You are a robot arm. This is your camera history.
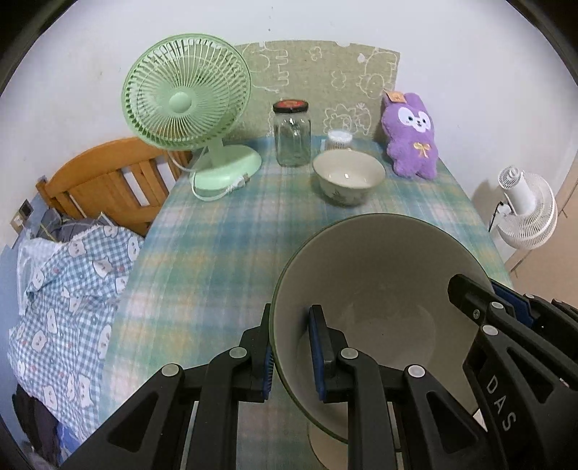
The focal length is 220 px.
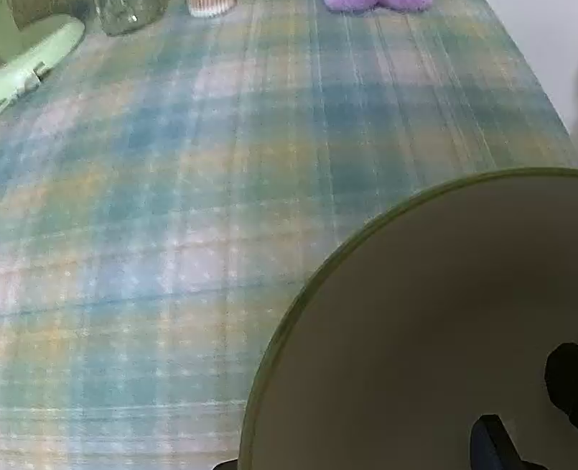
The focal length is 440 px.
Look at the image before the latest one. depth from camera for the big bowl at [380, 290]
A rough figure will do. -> 15 cm
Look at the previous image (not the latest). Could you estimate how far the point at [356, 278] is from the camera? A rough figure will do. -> 14 cm
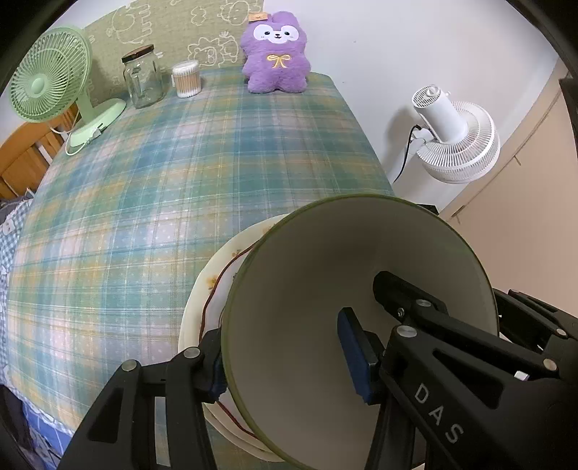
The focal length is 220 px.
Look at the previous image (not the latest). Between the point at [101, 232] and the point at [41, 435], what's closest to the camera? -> the point at [41, 435]
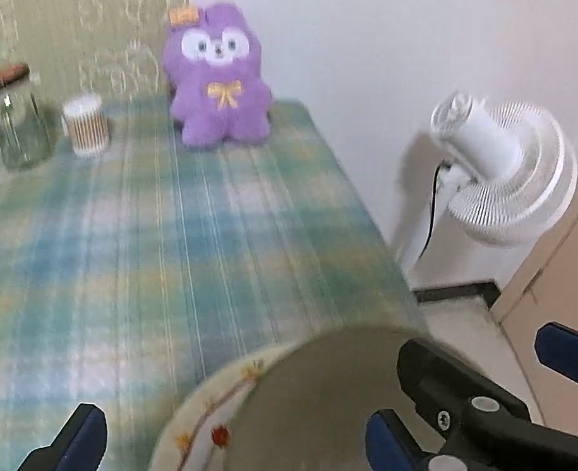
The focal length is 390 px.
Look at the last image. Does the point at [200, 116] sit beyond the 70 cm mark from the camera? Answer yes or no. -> no
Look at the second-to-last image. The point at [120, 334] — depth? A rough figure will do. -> 17 cm
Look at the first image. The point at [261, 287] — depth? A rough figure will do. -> 30 cm
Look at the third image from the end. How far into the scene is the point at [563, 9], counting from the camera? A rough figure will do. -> 54 cm
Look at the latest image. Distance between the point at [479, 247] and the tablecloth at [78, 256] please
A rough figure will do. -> 114 cm
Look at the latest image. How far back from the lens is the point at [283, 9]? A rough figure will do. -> 54 cm
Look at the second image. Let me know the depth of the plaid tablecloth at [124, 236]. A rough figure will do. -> 29 cm
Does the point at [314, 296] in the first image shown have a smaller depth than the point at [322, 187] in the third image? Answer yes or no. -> yes
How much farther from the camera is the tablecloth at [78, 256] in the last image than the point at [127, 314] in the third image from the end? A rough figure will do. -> 9 cm
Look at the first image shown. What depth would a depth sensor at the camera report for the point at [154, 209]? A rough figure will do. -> 70 cm
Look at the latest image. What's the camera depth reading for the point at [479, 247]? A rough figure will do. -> 114 cm
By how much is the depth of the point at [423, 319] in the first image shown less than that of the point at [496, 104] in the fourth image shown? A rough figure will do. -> 62 cm
